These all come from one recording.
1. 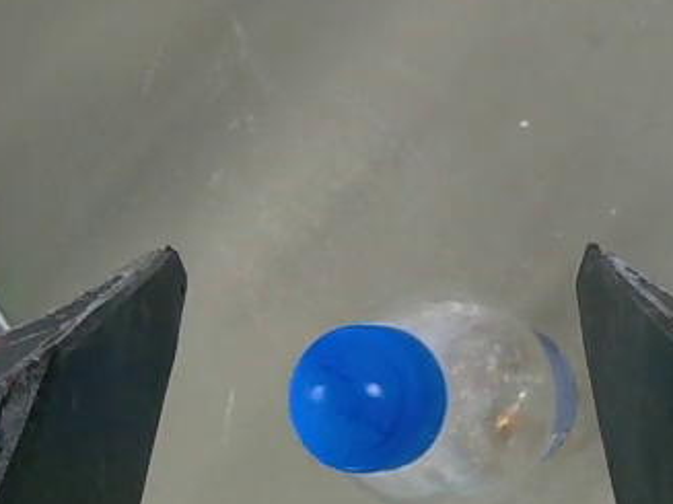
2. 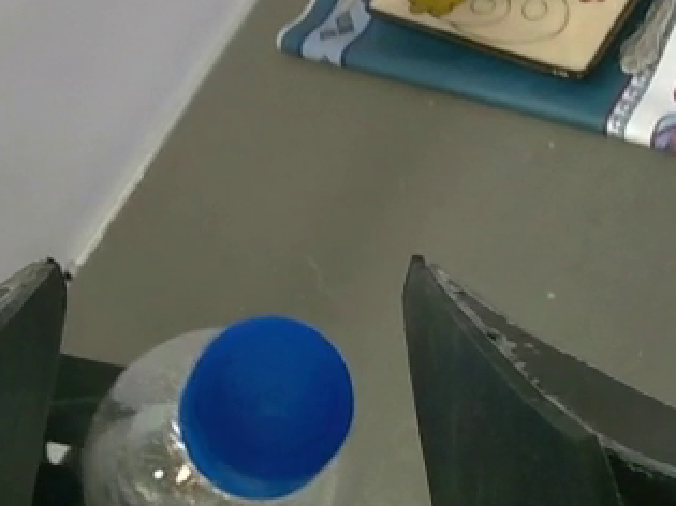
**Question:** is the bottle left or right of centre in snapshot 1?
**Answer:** right

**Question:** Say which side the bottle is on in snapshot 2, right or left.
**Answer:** left

